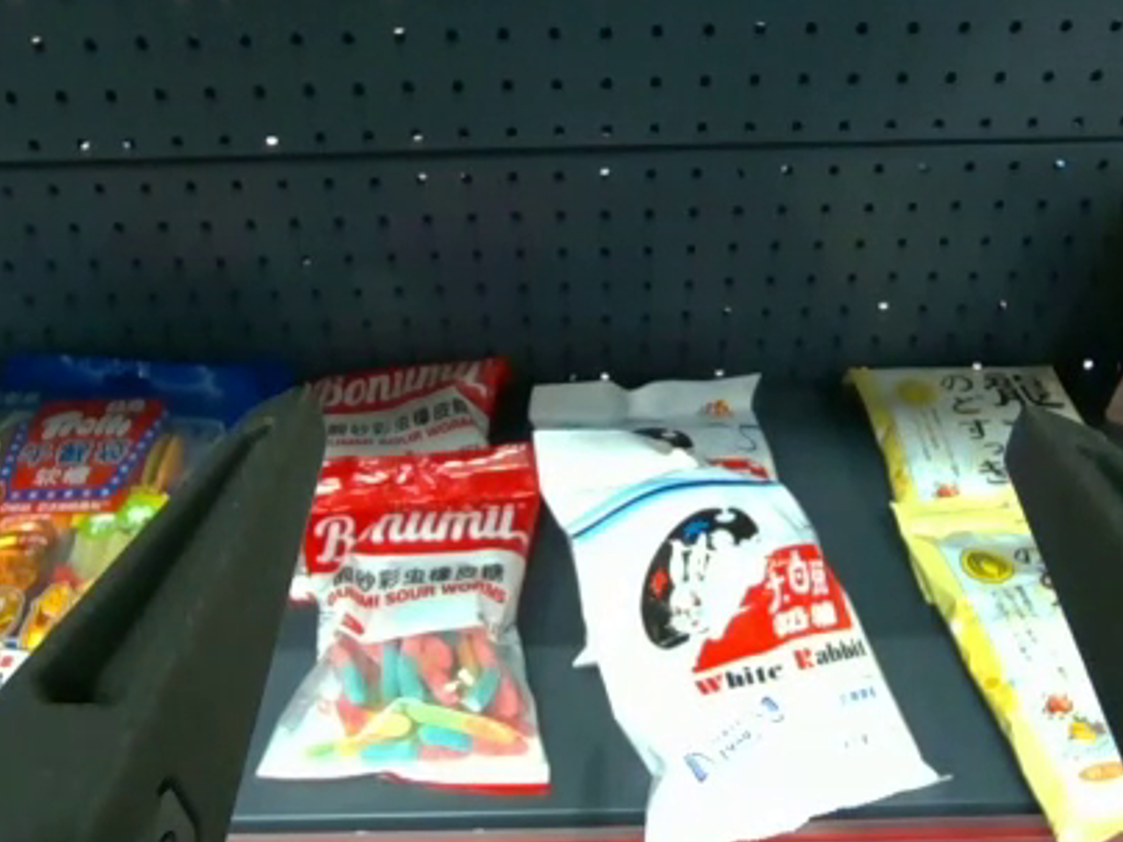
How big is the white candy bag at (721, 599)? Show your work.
True span: about 18.1 cm
Endpoints: (673, 449), (796, 827)
Span in the image = sqrt((796 - 673)^2 + (827 - 449)^2) = 398 px
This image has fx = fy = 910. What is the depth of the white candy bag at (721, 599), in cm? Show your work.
Depth = focal length * true span / span in the image = 910 * 18.1 / 398 = 41.4 cm
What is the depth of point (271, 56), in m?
0.444
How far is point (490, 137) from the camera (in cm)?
47.6
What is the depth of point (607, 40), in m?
0.442
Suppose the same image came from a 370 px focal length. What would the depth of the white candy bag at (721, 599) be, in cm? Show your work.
Depth = focal length * true span / span in the image = 370 * 18.1 / 398 = 16.8 cm
